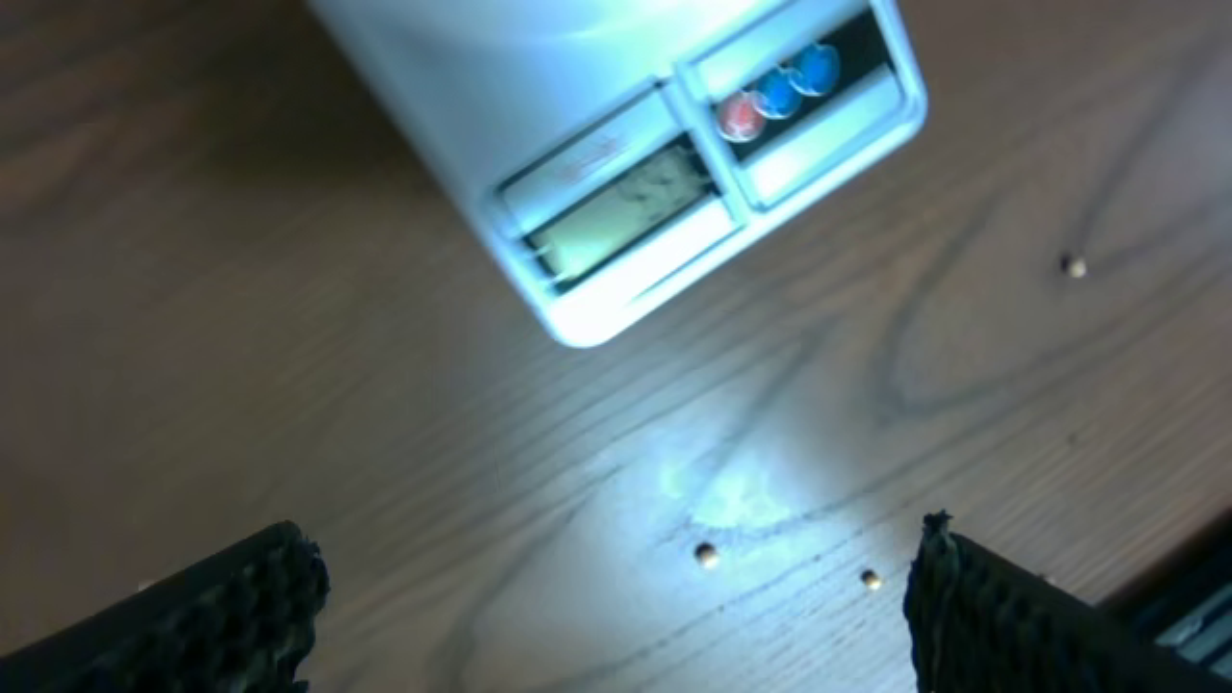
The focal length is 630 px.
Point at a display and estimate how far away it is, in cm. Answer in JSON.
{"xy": [661, 185], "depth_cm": 20.5}
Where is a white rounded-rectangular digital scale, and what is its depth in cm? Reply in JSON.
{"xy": [630, 128], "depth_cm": 19.8}
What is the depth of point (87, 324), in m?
0.201
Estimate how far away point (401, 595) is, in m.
0.236
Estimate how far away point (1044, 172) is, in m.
0.247
